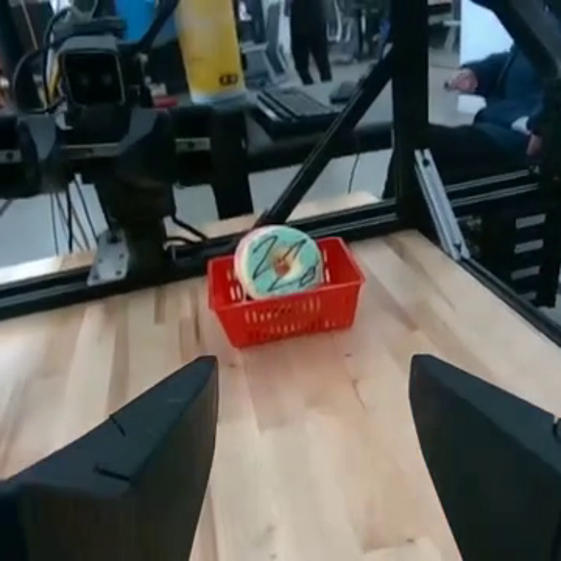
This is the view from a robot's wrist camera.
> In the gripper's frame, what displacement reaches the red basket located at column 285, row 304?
0.3 cm right, 12.8 cm down, 35.4 cm forward.
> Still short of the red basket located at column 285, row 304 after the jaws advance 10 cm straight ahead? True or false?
True.
